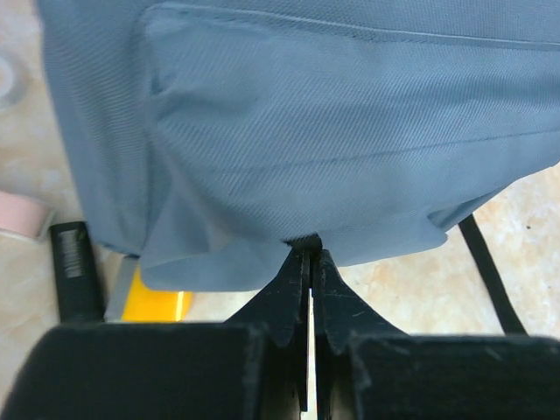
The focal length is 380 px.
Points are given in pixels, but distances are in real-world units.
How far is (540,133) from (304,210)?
117 mm

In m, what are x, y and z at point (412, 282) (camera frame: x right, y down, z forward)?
(0.133, 0.072, 0.368)

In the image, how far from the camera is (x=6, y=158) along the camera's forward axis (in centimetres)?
28.0

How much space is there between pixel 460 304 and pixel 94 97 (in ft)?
1.260

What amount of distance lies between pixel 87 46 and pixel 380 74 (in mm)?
86

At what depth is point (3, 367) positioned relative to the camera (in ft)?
0.836

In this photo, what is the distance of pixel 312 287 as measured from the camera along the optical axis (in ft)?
0.345

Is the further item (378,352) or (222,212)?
(222,212)

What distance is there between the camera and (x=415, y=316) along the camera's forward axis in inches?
14.21

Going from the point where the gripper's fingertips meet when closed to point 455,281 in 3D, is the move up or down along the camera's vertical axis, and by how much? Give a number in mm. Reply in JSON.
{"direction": "down", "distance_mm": 56}

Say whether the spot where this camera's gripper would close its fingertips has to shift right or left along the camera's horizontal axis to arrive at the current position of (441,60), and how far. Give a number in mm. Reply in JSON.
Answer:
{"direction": "right", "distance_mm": 46}

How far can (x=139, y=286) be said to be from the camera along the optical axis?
0.883ft

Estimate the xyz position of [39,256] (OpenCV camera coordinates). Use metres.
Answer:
(-0.165, 0.032, 0.274)

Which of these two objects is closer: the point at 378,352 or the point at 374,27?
the point at 378,352

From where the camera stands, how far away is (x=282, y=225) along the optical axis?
0.406ft

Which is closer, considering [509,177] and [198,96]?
[198,96]

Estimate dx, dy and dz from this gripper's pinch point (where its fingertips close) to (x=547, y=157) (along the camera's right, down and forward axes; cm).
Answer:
(11.7, -4.5, 2.3)

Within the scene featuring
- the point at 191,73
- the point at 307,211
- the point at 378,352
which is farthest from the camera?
the point at 307,211

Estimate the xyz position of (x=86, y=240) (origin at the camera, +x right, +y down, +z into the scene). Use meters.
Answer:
(-0.134, 0.021, 0.274)

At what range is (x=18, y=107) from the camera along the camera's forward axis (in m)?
0.289

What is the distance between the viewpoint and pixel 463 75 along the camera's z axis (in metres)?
0.135

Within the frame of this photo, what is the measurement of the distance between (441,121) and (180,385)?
12.9 centimetres

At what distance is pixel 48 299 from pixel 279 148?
0.237 m

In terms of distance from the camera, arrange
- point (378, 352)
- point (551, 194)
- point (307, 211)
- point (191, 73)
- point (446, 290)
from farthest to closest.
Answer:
point (551, 194)
point (446, 290)
point (307, 211)
point (191, 73)
point (378, 352)

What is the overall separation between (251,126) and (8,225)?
0.213m

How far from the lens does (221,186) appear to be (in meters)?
0.111

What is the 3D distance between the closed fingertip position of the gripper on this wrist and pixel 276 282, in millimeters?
44
